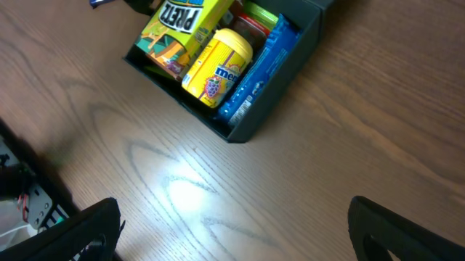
The longest measurement of the yellow can at (221, 62) is around 0.091 meters.
The span of the yellow can at (221, 62) from edge to edge is 0.054 meters.
Looking through the camera, the blue packet at (283, 38) is about 0.300 meters away.
